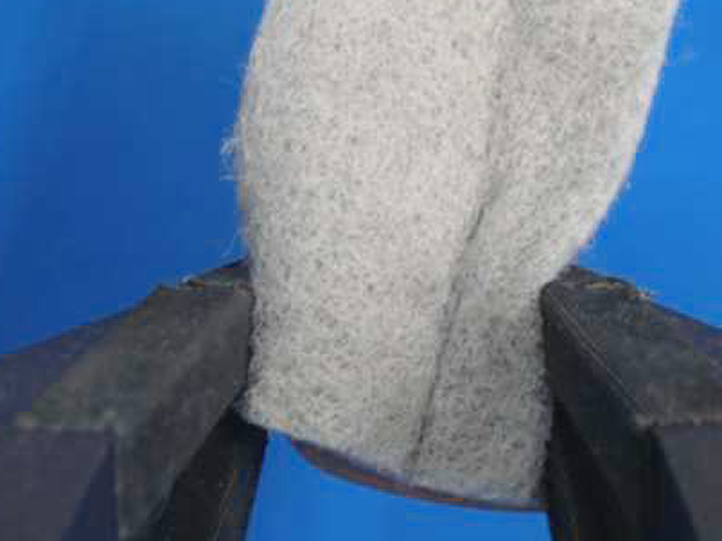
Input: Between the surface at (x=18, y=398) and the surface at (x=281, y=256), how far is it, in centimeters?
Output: roughly 4.4 cm
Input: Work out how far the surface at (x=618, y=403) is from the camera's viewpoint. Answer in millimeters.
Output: roughly 104 mm
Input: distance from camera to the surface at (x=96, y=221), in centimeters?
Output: roughly 22.2 cm
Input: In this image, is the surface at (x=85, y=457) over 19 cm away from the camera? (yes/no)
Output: no
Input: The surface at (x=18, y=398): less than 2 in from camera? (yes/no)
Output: no
